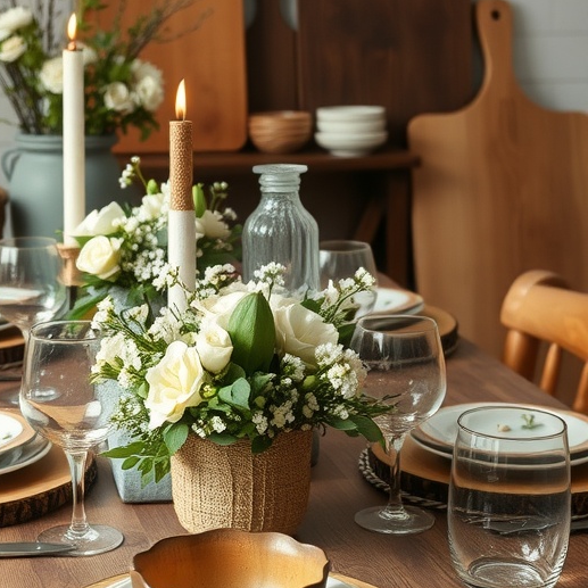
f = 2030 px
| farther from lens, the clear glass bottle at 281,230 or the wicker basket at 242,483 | the clear glass bottle |
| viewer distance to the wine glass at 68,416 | 1.9 m |
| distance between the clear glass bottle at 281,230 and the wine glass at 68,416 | 0.5 m |
